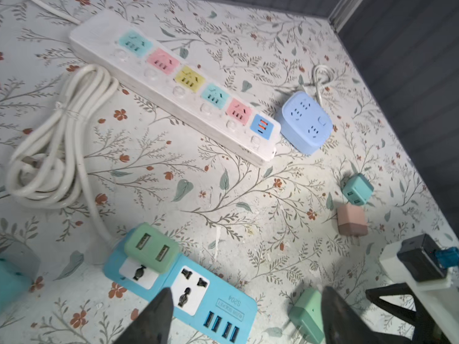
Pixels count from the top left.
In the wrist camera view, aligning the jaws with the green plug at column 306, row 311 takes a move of 75 mm right and 159 mm down.
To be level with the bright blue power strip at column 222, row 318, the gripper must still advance 71 mm.
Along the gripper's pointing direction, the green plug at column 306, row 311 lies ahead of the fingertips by 96 mm.
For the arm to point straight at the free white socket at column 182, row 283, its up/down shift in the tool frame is 94 mm down.
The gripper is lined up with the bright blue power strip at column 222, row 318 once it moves 23 mm left and 127 mm down.
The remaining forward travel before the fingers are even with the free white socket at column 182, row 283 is 84 mm.
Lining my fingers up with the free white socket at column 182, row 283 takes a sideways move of 64 mm left.
